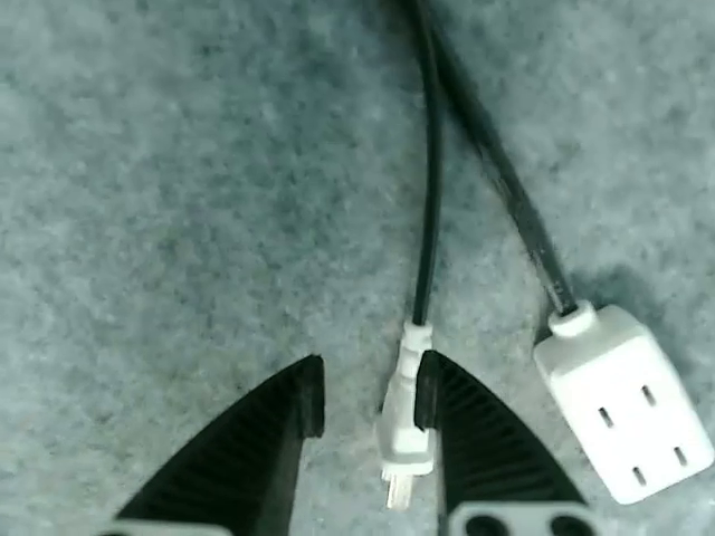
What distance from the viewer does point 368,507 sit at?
0.17 metres

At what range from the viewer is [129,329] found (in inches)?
5.46

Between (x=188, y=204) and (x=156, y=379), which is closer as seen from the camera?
(x=188, y=204)

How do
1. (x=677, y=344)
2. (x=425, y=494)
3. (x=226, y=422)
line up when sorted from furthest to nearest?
1. (x=425, y=494)
2. (x=677, y=344)
3. (x=226, y=422)

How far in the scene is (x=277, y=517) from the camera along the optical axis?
0.301 ft

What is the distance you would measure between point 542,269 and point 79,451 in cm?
14.8

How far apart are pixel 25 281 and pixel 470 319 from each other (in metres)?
0.12

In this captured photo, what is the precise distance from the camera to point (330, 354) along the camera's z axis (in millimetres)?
143

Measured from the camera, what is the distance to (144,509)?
79 millimetres

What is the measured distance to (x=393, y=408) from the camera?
0.464 feet

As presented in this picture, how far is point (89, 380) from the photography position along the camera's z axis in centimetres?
14.5

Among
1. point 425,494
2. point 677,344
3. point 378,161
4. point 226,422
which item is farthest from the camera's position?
point 425,494

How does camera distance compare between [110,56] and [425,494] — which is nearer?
[110,56]

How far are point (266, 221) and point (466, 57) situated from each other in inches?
2.39

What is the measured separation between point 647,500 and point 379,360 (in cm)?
10.1

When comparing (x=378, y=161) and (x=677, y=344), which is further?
(x=677, y=344)

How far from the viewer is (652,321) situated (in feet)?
0.45

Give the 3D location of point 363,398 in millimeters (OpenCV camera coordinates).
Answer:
(-2, 38, 149)

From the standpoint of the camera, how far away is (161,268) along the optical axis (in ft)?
0.43

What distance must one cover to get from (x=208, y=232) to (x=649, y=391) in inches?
4.70

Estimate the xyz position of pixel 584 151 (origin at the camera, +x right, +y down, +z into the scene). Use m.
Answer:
(0.050, -0.028, 0.120)

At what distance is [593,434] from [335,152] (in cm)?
9.9

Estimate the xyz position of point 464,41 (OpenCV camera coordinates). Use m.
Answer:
(0.020, -0.049, 0.110)
